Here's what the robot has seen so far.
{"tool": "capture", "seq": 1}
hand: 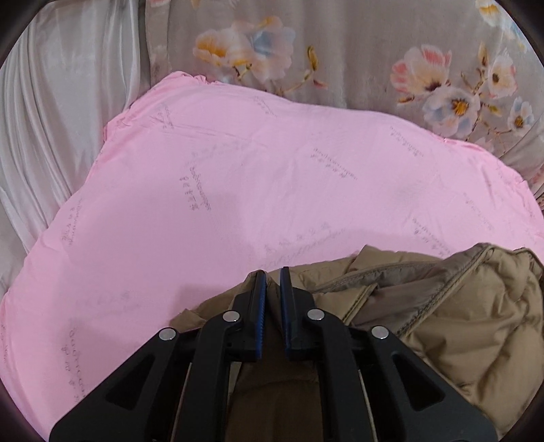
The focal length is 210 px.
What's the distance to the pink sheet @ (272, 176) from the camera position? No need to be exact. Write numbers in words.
thirty centimetres
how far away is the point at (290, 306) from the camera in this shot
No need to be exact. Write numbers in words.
eight centimetres
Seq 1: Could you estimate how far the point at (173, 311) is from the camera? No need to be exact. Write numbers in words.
sixteen centimetres
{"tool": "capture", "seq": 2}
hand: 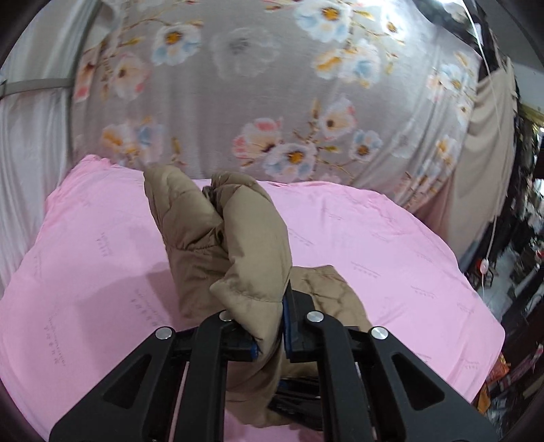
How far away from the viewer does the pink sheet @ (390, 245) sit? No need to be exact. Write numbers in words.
sixty-seven centimetres
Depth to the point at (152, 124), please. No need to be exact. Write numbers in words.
sixty centimetres
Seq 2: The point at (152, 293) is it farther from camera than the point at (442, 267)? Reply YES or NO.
NO
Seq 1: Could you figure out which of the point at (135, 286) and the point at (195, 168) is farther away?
the point at (195, 168)
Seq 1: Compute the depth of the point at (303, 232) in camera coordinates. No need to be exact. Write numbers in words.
twenty-three centimetres
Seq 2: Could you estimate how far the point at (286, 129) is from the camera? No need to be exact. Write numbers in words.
seventy-two centimetres
